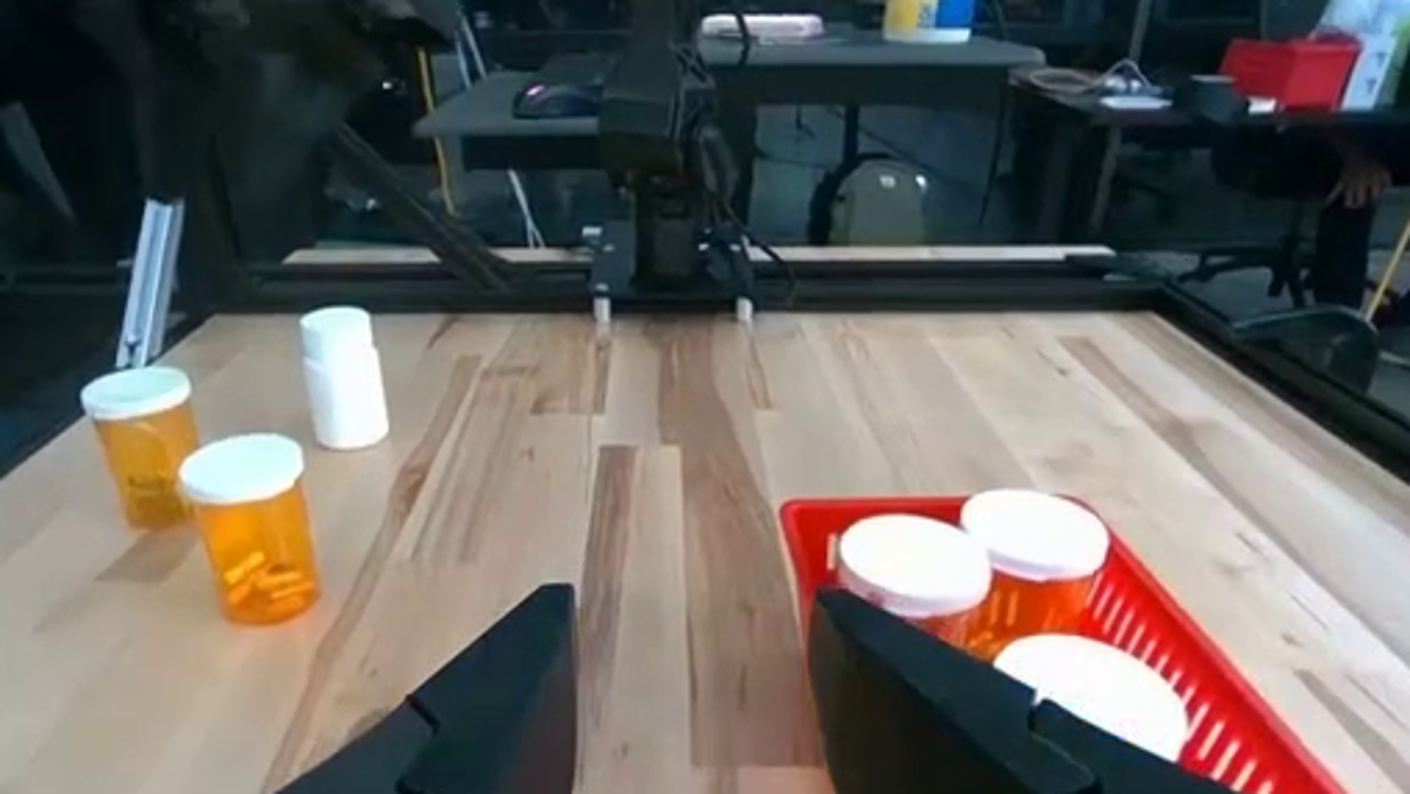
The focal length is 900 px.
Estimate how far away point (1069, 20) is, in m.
3.179
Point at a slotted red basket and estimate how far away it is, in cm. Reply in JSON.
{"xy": [1244, 750], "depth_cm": 23.3}
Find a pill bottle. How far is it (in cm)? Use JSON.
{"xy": [245, 473], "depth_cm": 34.2}
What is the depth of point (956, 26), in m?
1.131
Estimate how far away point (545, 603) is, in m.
0.101
